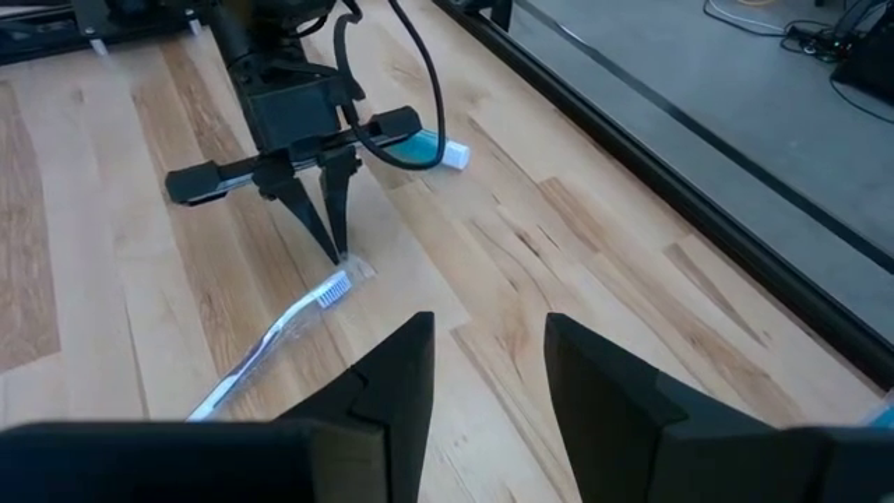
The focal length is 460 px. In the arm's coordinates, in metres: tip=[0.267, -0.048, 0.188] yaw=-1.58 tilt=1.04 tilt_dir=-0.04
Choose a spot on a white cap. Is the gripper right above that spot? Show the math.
White cap: at (457, 152)
Where the gripper would land: (451, 500)
Error right in the picture ≈ 0.007 m
Error up in the picture ≈ 0.285 m
Picture right, in the arm's axes = (cos(yaw), sin(yaw)) = (cos(-1.58), sin(-1.58)) = (-0.009, -1.000)
Picture up, in the arm's axes = (-sin(yaw), cos(yaw)) = (1.000, -0.009)
Move = error right × picture right + error up × picture up = 0.007 × (-0.009, -1.000) + 0.285 × (1.000, -0.009) = (0.285, -0.010) m
Goal = tip + move = (0.267, -0.048) + (0.285, -0.010) = (0.552, -0.058) m
Distance to move = √(0.285² + (-0.010)²) = 0.285 m
Lined up (within 0.02 m)? 0.285 ≥ 0.02, so no
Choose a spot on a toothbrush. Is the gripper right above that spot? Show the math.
Toothbrush: at (333, 288)
Where the gripper would land: (451, 500)
Error right in the picture ≈ -0.090 m
Error up in the picture ≈ 0.144 m
Picture right, in the arm's axes = (cos(yaw), sin(yaw)) = (cos(-1.58), sin(-1.58)) = (-0.009, -1.000)
Picture up, in the arm's axes = (-sin(yaw), cos(yaw)) = (1.000, -0.009)
Move = error right × picture right + error up × picture up = -0.090 × (-0.009, -1.000) + 0.144 × (1.000, -0.009) = (0.145, 0.089) m
Goal = tip + move = (0.267, -0.048) + (0.145, 0.089) = (0.412, 0.041) m
Distance to move = √(0.145² + 0.089²) = 0.170 m
Lined up (within 0.02 m)? 0.170 ≥ 0.02, so no
